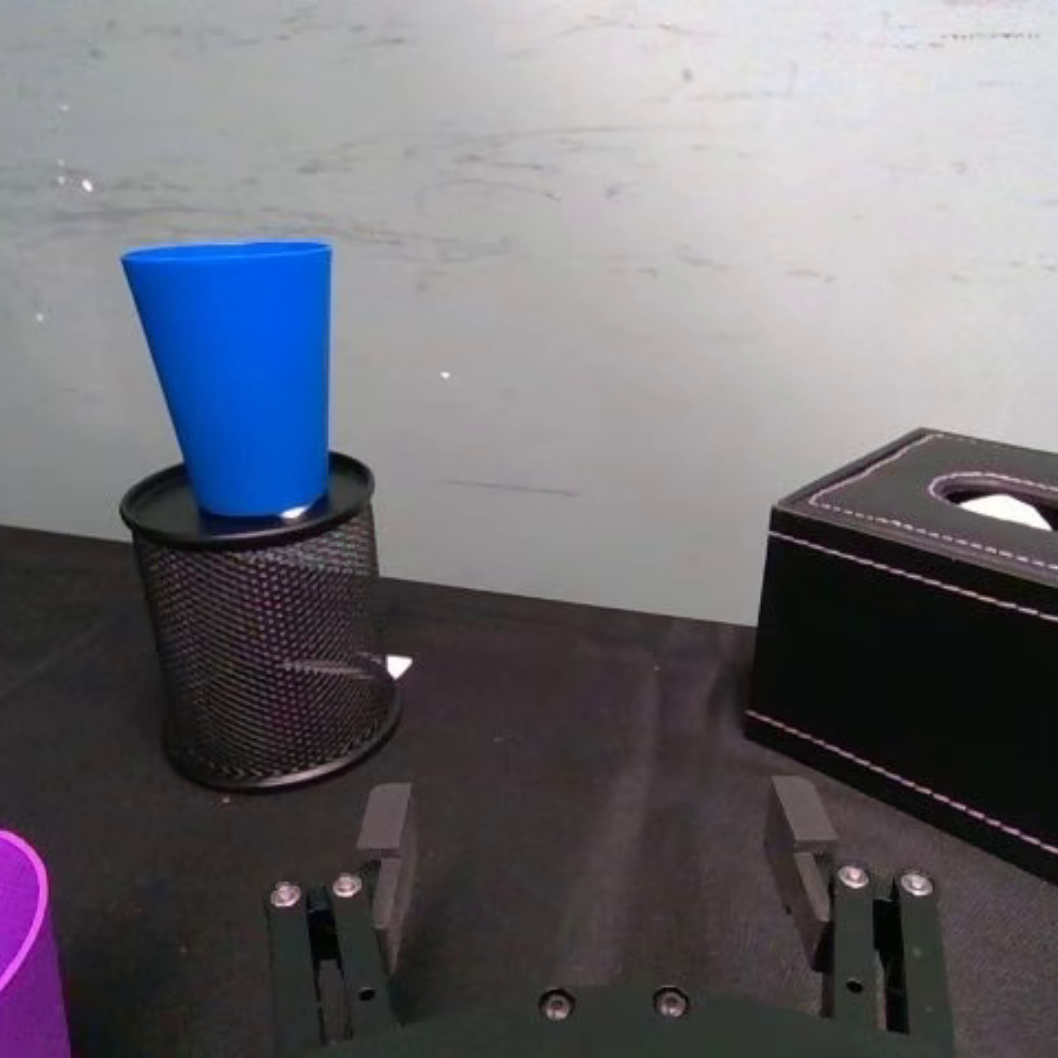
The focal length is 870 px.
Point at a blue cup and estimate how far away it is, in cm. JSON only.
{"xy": [232, 314], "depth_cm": 25.2}
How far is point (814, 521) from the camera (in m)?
0.282
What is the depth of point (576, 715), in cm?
34.4
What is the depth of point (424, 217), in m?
0.654
